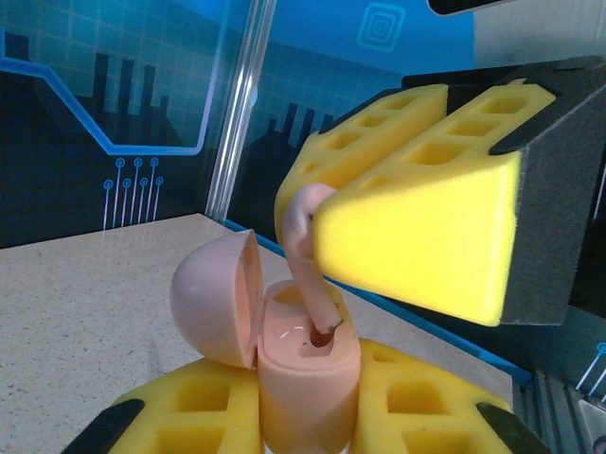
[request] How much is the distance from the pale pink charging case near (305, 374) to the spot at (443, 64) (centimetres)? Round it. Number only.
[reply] 68
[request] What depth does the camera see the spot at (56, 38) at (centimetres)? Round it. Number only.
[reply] 49
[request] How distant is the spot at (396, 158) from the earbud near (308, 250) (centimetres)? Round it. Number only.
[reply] 3
